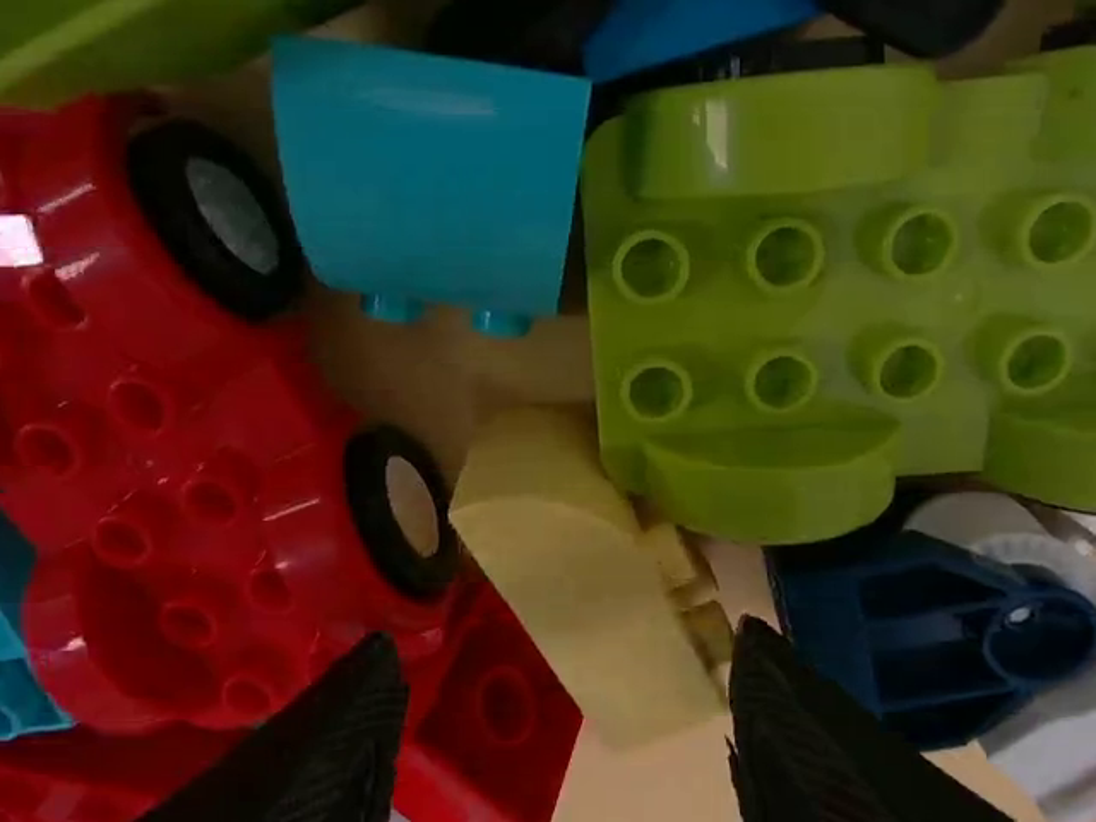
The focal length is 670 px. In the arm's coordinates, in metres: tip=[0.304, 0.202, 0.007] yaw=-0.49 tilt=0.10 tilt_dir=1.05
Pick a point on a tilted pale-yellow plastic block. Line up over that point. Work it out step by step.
Tilted pale-yellow plastic block: at (583, 600)
Going straight down, the gripper lands at: (566, 660)
Gap right in the picture ≈ 0.002 m
Gap up in the picture ≈ 0.011 m
Picture right, in the arm's axes = (cos(yaw), sin(yaw)) = (cos(-0.49), sin(-0.49)) = (0.882, -0.471)
Picture up, in the arm's axes = (-sin(yaw), cos(yaw)) = (0.471, 0.882)
Move = gap right · picture right + gap up · picture up = 0.002 · (0.882, -0.471) + 0.011 · (0.471, 0.882) = (0.007, 0.009) m
Goal = tip + move = (0.304, 0.202) + (0.007, 0.009) = (0.311, 0.211) m
Distance to move = √(0.007² + 0.009²) = 0.011 m
Already lined up (within 0.02 m)? 0.011 < 0.02, so yes
